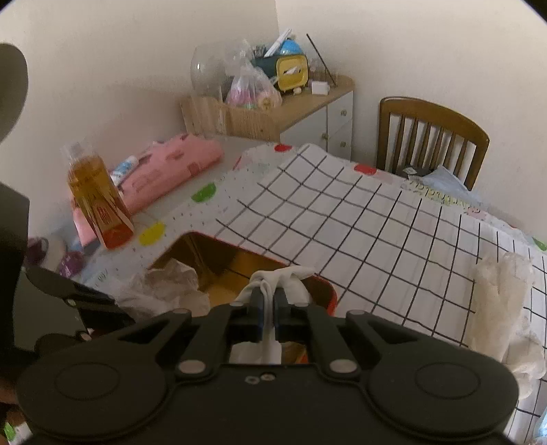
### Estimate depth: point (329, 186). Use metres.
0.421

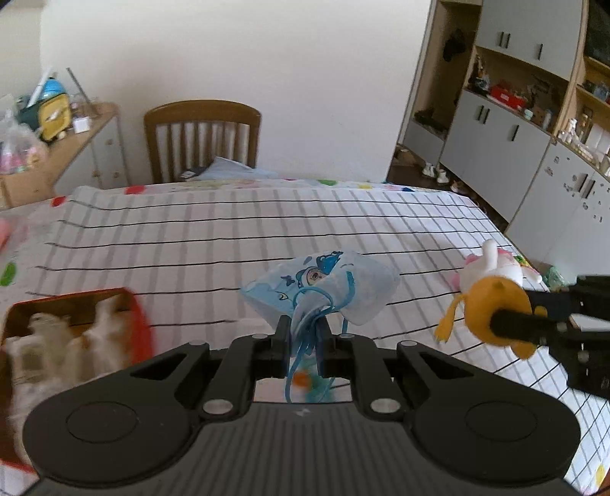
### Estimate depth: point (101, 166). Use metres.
0.729

